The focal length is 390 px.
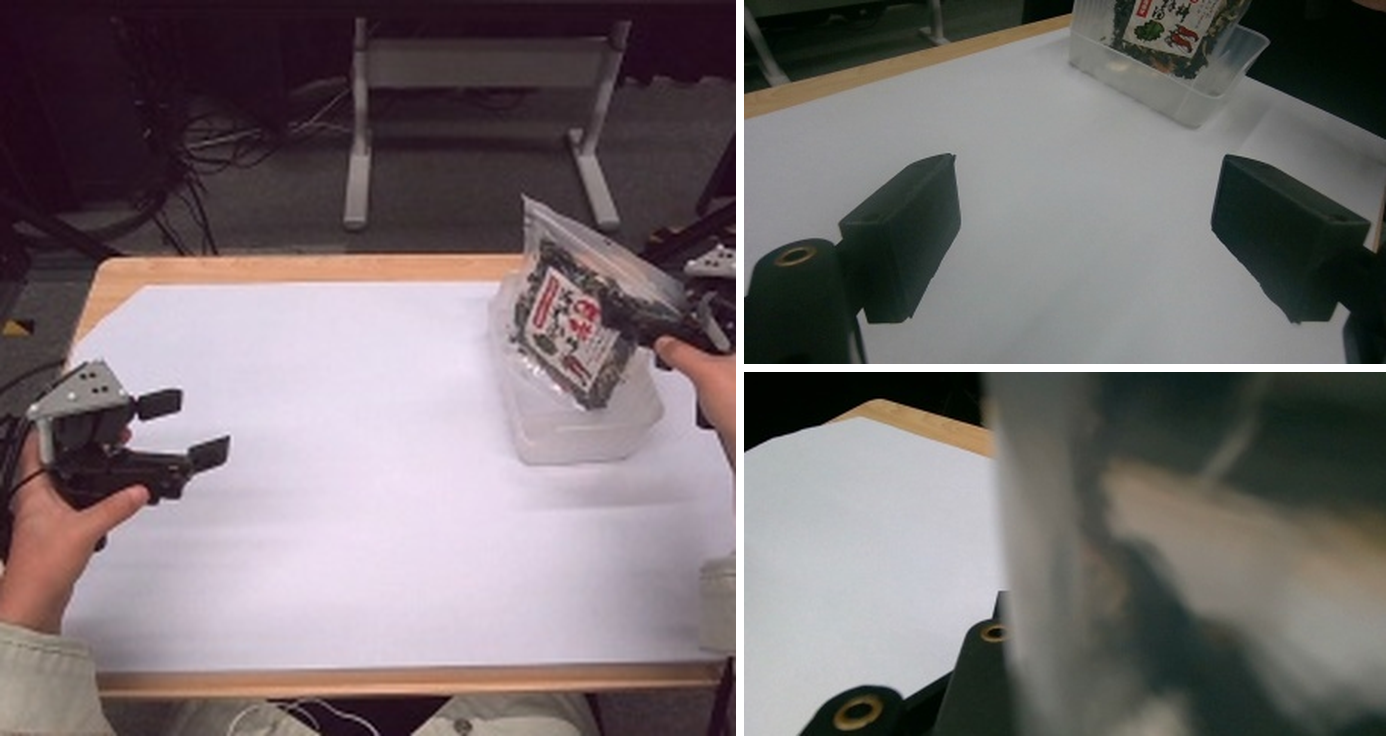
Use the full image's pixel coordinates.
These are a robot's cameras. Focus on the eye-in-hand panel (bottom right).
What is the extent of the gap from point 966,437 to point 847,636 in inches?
12.27

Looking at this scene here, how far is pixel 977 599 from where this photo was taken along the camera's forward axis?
1.017 ft

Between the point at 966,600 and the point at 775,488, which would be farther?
the point at 775,488

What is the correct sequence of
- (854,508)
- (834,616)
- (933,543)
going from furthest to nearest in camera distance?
(854,508) → (933,543) → (834,616)

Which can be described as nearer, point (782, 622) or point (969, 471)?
point (782, 622)

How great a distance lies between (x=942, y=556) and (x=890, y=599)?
0.190 feet

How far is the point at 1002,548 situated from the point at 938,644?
0.104m

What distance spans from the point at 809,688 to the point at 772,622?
0.085m

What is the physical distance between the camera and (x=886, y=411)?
587 millimetres

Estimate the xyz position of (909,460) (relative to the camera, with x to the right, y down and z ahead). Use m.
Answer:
(-0.191, -0.114, 0.465)

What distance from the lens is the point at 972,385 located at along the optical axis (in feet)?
4.875

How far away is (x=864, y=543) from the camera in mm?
369

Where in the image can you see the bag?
[1209,550]

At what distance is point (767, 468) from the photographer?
48.2cm

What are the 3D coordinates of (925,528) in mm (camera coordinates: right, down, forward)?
(-137, -25, 375)

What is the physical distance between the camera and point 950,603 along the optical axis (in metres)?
0.309

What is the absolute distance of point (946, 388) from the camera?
4.878 feet

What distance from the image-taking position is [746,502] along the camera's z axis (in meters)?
0.434
